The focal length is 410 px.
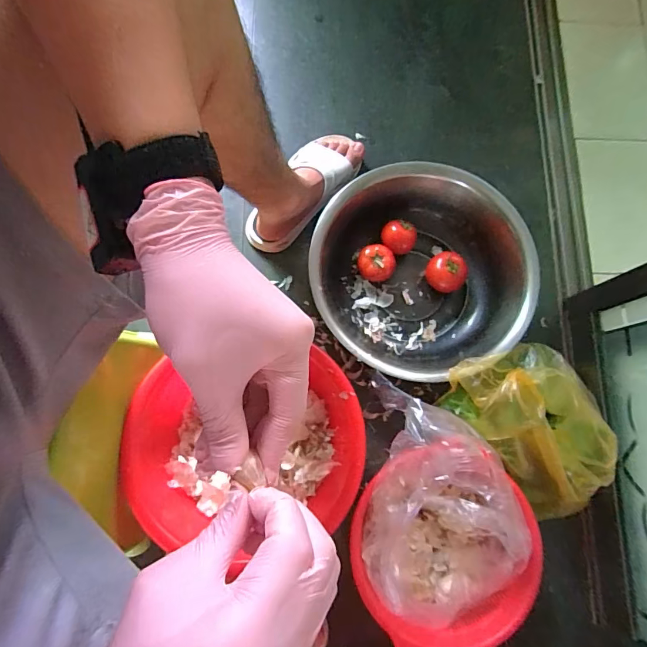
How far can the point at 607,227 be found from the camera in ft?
3.565

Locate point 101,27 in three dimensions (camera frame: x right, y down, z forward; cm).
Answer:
(-10.5, -14.0, 19.6)

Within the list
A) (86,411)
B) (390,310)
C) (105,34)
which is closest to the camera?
(105,34)

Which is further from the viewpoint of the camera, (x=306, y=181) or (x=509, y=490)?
(x=306, y=181)

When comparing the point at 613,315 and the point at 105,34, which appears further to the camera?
the point at 613,315

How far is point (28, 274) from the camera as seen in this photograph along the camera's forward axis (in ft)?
1.084

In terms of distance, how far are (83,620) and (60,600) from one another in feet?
0.085

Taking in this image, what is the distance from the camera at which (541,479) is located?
65.6cm

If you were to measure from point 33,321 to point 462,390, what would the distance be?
0.566 m

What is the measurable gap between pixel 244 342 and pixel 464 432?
48.7 cm

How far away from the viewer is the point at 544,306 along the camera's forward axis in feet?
2.634

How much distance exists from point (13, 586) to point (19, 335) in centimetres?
19.5

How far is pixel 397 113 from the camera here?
86.4 centimetres

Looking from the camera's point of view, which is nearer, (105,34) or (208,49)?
(105,34)

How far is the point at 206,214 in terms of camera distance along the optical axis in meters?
0.212

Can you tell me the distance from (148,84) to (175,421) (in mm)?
577

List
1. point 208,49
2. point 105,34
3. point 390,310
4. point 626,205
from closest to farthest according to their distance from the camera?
point 105,34
point 208,49
point 390,310
point 626,205

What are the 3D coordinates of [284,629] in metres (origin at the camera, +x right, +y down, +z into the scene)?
(-0.016, 0.126, 0.170)

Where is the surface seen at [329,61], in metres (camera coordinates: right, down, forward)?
(0.012, -0.561, 0.887)

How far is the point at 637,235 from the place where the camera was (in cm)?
107.1

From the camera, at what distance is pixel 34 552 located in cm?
34.2

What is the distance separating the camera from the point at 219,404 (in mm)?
211

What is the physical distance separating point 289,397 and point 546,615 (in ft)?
2.567
